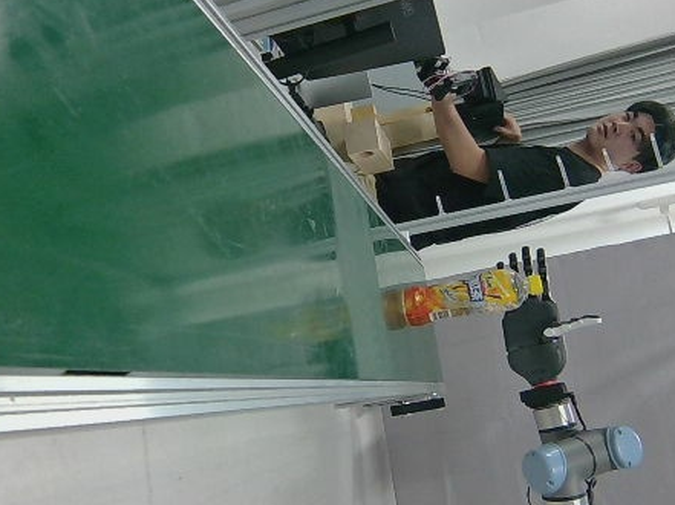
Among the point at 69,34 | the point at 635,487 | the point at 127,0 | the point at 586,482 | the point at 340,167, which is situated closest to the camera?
the point at 69,34

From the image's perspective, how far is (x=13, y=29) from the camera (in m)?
0.257

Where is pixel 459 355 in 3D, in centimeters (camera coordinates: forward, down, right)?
(173.5, 25.3, 30.0)

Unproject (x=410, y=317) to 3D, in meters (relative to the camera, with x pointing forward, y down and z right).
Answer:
(1.167, 0.107, 0.121)

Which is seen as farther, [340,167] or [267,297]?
[340,167]

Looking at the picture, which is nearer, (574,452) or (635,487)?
(574,452)

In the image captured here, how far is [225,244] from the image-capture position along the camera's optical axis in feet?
1.401

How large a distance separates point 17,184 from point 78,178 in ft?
0.130

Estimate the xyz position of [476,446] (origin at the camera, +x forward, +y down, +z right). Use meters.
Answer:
(1.688, 0.461, 0.331)

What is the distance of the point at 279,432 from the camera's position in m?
1.051

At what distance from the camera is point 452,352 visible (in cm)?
174.1

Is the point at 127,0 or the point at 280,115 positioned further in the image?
the point at 280,115

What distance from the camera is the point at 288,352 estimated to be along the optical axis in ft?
1.680

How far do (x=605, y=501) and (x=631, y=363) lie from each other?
12.47 inches

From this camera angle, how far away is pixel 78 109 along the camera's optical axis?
0.292 metres

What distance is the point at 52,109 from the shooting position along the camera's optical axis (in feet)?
0.895

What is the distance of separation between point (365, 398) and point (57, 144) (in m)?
0.541

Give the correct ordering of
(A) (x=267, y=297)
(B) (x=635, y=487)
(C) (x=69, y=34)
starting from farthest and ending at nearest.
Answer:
(B) (x=635, y=487) > (A) (x=267, y=297) > (C) (x=69, y=34)

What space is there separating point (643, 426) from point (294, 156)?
130.0 centimetres

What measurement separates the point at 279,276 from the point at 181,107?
0.166 m

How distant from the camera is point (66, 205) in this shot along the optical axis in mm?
270

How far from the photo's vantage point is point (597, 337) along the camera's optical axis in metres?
1.659

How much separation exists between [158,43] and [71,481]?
1.229 ft
